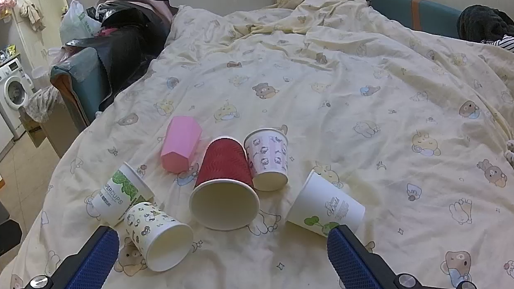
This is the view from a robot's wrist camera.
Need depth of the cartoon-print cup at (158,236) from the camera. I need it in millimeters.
Approximately 263 millimeters.
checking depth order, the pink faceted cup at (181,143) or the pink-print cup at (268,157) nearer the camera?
The pink-print cup is the nearer one.
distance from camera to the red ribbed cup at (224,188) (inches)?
Roughly 11.8 inches.
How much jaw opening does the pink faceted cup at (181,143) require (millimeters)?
Looks like 59 millimeters.
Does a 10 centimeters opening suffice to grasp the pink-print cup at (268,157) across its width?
Yes
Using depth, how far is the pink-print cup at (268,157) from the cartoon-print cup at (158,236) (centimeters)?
18.0 centimeters or so.
